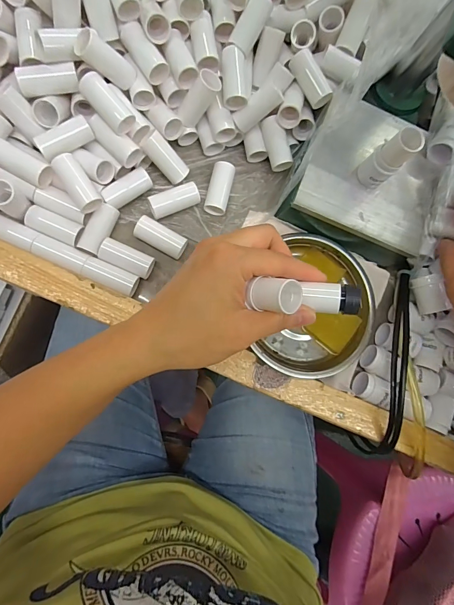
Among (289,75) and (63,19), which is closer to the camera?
(63,19)

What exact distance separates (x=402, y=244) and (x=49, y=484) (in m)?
0.44

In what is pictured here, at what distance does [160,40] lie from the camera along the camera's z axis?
0.950ft

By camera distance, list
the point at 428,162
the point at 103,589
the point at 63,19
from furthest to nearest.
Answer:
the point at 428,162 > the point at 63,19 > the point at 103,589

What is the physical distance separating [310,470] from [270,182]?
1.147ft

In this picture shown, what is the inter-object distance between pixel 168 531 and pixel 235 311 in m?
0.22

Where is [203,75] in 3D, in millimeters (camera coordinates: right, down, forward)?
(-19, -189, 289)

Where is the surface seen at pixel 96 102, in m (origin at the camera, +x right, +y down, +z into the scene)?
(-0.108, -0.165, 0.285)

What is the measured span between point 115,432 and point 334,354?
0.28 metres

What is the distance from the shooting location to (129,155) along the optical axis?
0.30m

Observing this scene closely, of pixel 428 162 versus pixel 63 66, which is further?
pixel 428 162

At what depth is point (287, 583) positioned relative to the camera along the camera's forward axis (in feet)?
1.14

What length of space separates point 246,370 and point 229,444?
0.564ft

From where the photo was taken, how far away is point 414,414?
0.980ft

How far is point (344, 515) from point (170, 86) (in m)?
0.66

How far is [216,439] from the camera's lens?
442 mm

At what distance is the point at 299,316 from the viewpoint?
0.765ft

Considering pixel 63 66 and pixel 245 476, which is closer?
pixel 63 66

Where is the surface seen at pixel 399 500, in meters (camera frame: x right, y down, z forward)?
(0.272, 0.313, 0.548)

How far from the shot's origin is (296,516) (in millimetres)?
402

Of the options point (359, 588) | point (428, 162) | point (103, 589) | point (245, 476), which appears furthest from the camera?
point (359, 588)

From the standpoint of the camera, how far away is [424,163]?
0.32m

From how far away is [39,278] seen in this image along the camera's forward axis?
0.936ft
